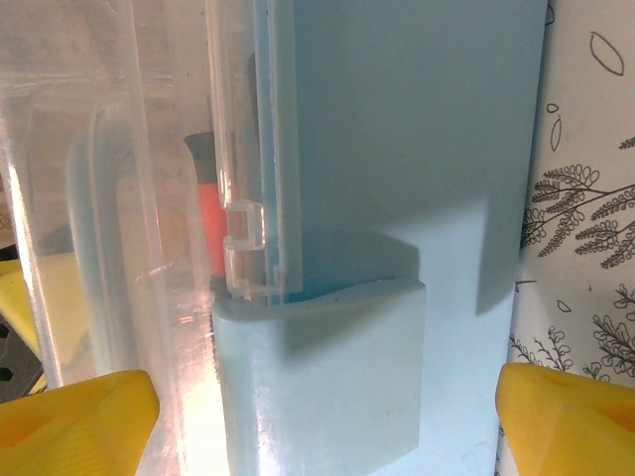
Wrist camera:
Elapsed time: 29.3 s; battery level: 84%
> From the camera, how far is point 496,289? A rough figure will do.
Close to 11 centimetres.
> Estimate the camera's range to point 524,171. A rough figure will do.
Approximately 10 centimetres.
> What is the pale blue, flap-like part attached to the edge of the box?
A latch
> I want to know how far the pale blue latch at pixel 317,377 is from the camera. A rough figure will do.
8 centimetres.
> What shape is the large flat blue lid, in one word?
Rectangular
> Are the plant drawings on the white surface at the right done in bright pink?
No, they're dark-lined
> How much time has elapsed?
29.3 s
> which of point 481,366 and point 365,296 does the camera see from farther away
It would be point 481,366.
